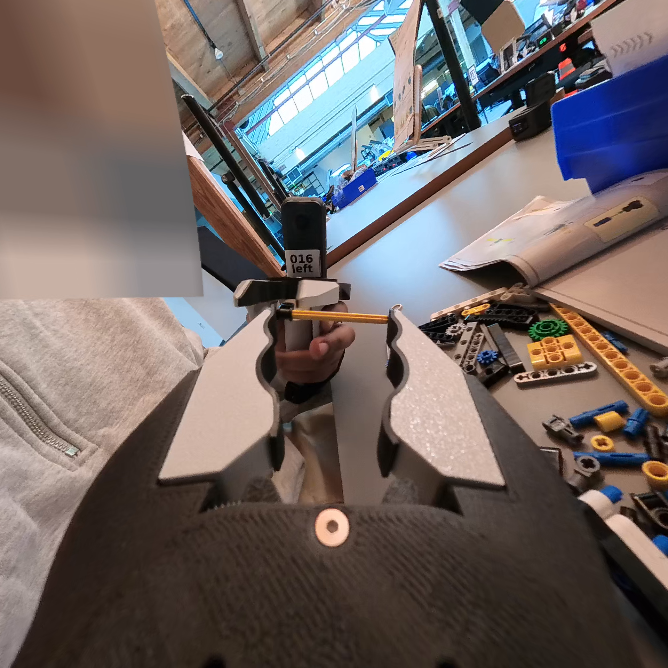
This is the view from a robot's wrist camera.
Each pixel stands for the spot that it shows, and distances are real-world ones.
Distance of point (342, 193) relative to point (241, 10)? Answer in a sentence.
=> The distance is about 4226 millimetres.
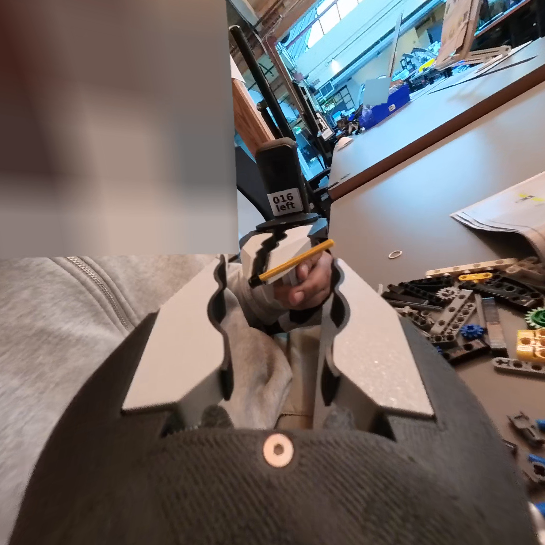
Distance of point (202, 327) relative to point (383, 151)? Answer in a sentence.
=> The distance is about 906 millimetres.
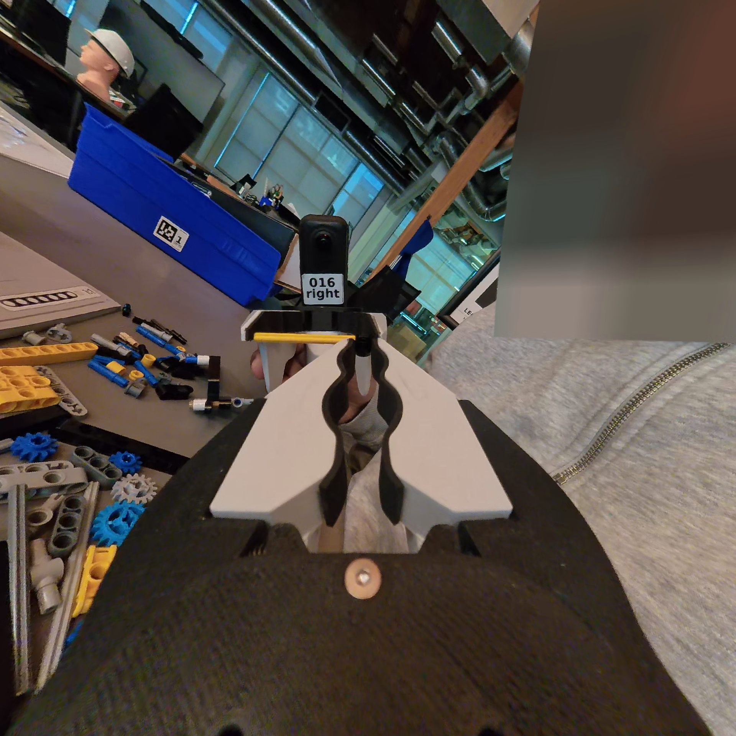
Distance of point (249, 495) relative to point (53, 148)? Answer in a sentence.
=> The distance is about 741 millimetres.
